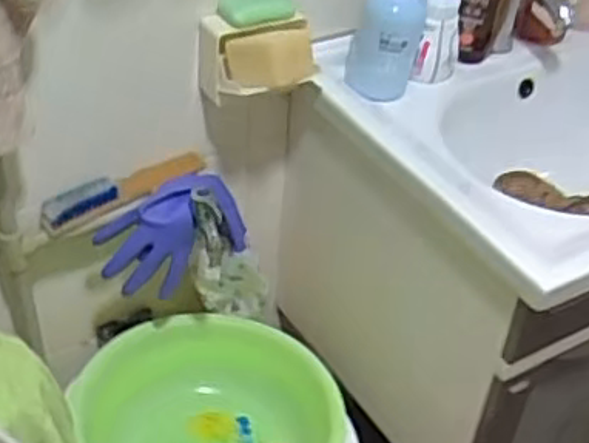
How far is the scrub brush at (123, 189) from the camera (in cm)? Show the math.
Edge pixels: (39, 222), (200, 154)
Physical size across the view: about 21.2 cm
Size in the image = sqrt((200 - 39)^2 + (222 - 154)^2) = 175 px
Focal length: about 910 px
Depth = focal length * physical size / size in the image = 910 * 21.2 / 175 = 110.2 cm
